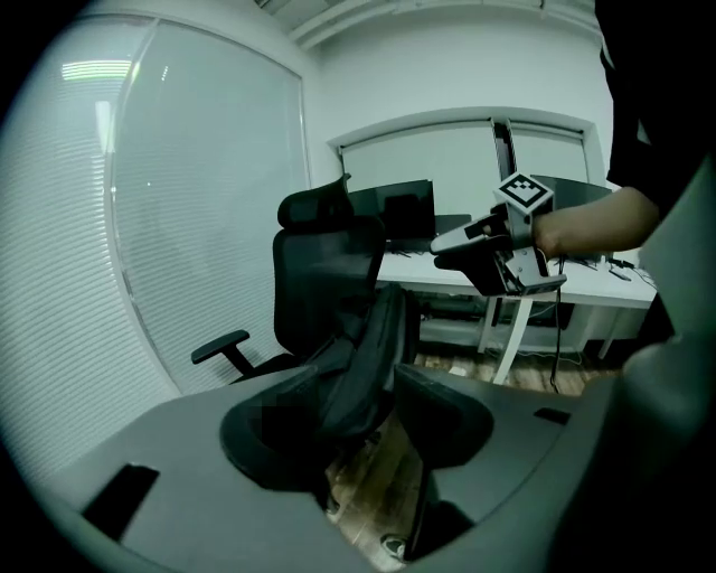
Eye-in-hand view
<question>How far apart are the point at (203, 246) and the point at (486, 322) in real space, point to point? Write numbers in words.</question>
<answer>one thousand eight hundred twenty-three millimetres</answer>
<question>How far away does the point at (508, 272) sit from the point where this was shot? Write numbers in words.</question>
<answer>one hundred eighty-five millimetres</answer>
<question>Depth reading at the point at (203, 246)? Write numbers in words.</question>
<answer>six hundred sixteen millimetres</answer>
<question>What's the camera depth reading for the point at (304, 299)? Write numbers in words.</question>
<answer>six hundred twenty-four millimetres</answer>
